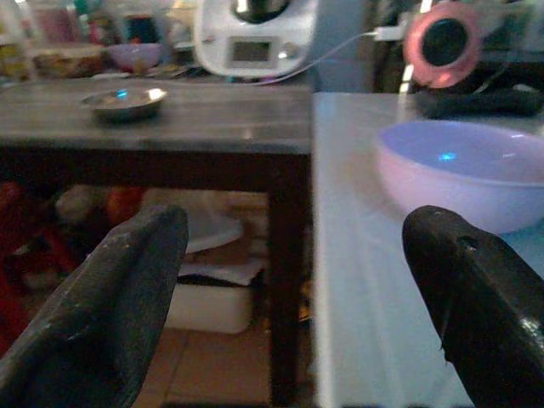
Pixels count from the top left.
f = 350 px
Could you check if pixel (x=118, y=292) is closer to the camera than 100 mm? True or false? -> true
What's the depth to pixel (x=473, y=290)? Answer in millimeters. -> Somewhere near 68 mm.
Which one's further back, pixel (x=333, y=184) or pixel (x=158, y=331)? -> Pixel (x=333, y=184) is the farther one.
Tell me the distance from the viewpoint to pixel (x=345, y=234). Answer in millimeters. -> Maybe 282 mm.
